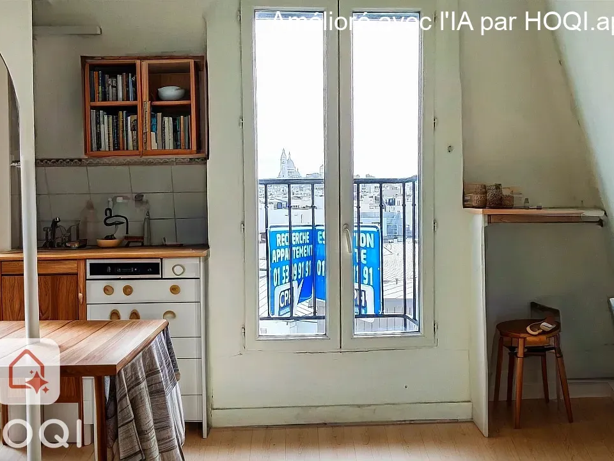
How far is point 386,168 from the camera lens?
3.03m

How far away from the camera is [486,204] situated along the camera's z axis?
3000 millimetres

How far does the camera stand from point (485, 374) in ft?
9.42

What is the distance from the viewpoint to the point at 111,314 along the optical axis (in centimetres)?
287

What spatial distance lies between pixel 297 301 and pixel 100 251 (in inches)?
43.0

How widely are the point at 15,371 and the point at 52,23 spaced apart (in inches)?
97.4

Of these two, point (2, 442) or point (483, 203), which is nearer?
point (2, 442)

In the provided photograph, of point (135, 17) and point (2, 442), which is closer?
point (2, 442)

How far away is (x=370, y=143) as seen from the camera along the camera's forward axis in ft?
9.89

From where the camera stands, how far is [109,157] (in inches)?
123

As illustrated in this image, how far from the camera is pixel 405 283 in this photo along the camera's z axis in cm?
307

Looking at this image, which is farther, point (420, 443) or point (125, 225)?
point (125, 225)

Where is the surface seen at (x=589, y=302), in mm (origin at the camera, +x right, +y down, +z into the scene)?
(1720, 438, 3346)

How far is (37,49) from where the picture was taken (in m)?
3.24

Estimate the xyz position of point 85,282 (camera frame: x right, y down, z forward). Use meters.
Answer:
(-1.16, 0.27, 2.85)

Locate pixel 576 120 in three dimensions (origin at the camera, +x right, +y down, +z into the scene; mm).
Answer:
(1581, -643, 3222)

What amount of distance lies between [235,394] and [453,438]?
1.18 m

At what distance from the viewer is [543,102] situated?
127 inches

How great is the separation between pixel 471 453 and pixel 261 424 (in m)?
1.11

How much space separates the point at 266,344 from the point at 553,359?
1769 mm

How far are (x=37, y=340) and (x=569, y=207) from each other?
9.68ft
